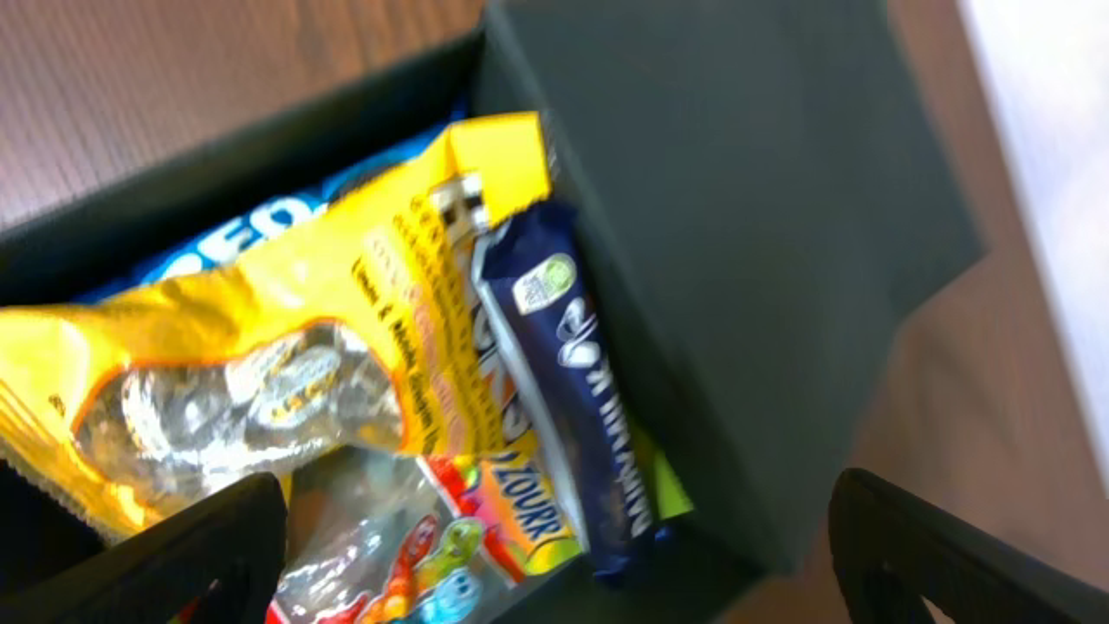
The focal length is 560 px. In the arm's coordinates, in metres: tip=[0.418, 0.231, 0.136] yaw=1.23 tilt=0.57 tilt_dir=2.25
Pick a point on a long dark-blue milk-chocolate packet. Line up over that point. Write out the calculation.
Long dark-blue milk-chocolate packet: at (538, 302)
Going straight down, the gripper lands at: (468, 438)
Offset right in the image ~ 0.017 m
Offset up in the image ~ 0.040 m
Image right, in the arm's axes = (cos(yaw), sin(yaw)) = (cos(1.23), sin(1.23)) = (0.334, 0.942)
Image up, in the arm's axes = (-sin(yaw), cos(yaw)) = (-0.942, 0.334)
Move = offset right * image right + offset up * image up = 0.017 * (0.334, 0.942) + 0.040 * (-0.942, 0.334) = (-0.032, 0.029) m
New position = tip + move = (0.418, 0.231) + (-0.032, 0.029) = (0.386, 0.260) m
Length of the move = sqrt((-0.032)**2 + 0.029**2) = 0.043 m
Lined up to begin with (within 0.02 m)? 0.043 >= 0.02, so no
